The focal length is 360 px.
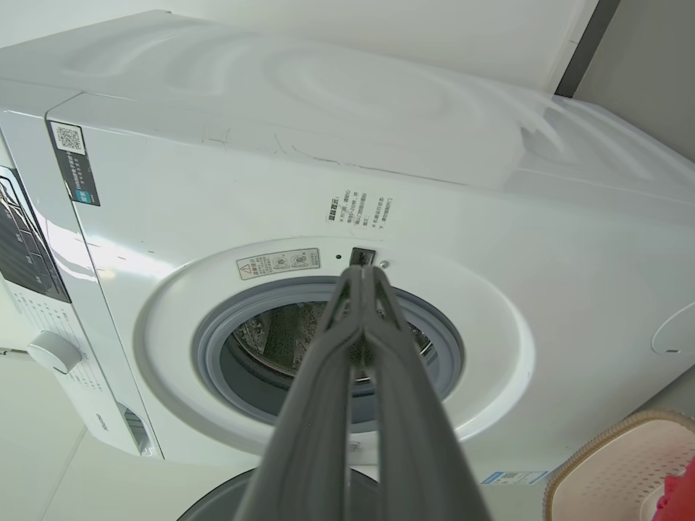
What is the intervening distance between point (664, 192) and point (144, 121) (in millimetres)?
487

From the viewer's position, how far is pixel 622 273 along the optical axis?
1.073 ft

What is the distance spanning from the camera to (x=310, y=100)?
14.41 inches

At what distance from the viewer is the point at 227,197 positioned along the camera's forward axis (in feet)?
0.915

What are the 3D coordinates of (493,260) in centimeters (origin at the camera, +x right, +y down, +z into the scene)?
(13.1, 0.0, 31.6)

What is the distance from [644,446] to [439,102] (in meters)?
0.507

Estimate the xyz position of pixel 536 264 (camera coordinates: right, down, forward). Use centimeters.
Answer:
(17.2, 0.3, 31.9)

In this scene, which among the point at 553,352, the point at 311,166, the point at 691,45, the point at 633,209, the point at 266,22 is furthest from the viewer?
the point at 266,22

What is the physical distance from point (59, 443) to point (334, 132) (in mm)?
1162

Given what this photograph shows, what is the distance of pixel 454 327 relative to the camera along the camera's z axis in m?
0.411

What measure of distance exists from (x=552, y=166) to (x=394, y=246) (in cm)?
18.2

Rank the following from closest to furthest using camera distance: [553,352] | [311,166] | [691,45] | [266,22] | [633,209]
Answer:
1. [311,166]
2. [633,209]
3. [553,352]
4. [691,45]
5. [266,22]

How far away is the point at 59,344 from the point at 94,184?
0.836 feet

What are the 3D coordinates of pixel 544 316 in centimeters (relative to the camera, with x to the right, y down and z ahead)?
(20.6, 5.8, 36.4)

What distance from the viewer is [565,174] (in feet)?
1.086

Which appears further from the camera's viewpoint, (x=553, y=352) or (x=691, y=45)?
(x=691, y=45)

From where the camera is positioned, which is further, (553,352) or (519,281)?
(553,352)

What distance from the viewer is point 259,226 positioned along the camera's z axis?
0.968 ft

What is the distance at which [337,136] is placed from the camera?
0.301m

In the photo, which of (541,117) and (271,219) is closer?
(271,219)

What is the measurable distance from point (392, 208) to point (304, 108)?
142 millimetres

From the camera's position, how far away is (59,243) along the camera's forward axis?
1.036 feet

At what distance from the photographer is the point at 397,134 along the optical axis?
33.1 centimetres
